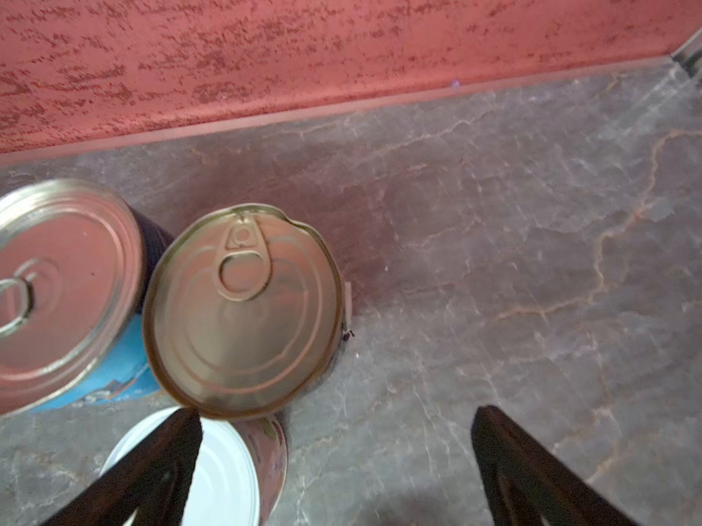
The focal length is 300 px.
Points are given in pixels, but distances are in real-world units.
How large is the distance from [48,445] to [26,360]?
0.146 m

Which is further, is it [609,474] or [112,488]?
[609,474]

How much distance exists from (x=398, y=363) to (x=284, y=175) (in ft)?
0.545

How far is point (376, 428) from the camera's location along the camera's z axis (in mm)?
191

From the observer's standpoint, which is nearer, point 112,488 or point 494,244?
point 112,488

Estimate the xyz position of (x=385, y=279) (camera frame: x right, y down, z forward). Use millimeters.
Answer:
(24, 11, 221)

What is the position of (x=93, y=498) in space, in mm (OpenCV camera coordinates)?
(-55, 47, 60)

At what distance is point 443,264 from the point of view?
0.225 metres

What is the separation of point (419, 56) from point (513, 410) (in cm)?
27.7

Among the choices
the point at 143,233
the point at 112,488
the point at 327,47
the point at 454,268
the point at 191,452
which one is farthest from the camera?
the point at 327,47

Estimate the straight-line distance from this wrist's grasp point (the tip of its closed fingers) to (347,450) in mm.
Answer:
110

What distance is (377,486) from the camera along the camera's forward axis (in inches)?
7.16

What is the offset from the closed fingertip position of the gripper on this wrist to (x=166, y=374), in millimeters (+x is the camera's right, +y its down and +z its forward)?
(-59, -13, 5)

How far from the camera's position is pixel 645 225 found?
0.774 ft

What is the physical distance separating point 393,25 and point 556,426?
295 millimetres

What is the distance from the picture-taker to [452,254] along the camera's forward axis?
22.7 cm

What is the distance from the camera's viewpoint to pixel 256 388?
100 mm

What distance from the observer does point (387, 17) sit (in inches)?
9.26

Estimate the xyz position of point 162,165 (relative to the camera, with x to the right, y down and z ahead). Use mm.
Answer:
(-168, -81, 250)

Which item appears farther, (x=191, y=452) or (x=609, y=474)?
(x=609, y=474)

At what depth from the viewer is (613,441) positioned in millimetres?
192

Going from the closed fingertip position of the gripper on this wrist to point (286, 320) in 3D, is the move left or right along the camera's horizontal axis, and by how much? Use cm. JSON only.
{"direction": "left", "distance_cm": 1.8}

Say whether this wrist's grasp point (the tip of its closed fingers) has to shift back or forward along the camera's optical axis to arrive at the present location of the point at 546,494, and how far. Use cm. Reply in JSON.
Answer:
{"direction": "back", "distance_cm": 3.0}

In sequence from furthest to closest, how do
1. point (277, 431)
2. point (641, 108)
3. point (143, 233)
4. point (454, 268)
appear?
1. point (641, 108)
2. point (454, 268)
3. point (277, 431)
4. point (143, 233)

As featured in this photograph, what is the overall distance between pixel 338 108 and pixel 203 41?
119mm

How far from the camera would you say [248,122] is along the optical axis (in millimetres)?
264

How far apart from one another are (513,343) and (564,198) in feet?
0.388
